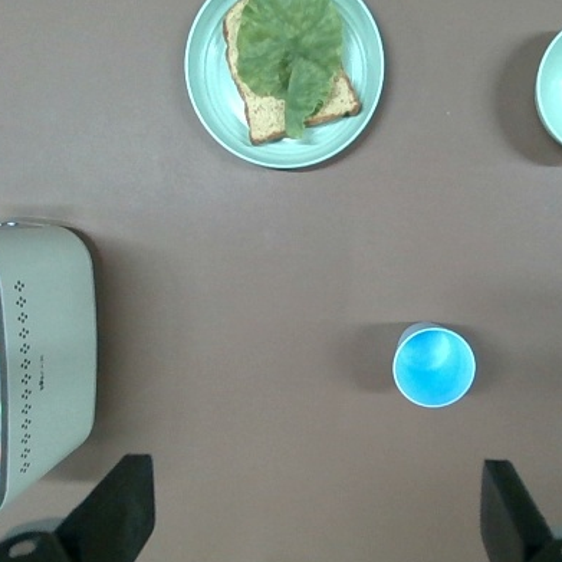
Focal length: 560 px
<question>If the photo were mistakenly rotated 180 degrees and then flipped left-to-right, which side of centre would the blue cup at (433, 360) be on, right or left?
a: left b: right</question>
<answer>b</answer>
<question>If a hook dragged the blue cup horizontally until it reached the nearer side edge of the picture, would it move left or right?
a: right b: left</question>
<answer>a</answer>
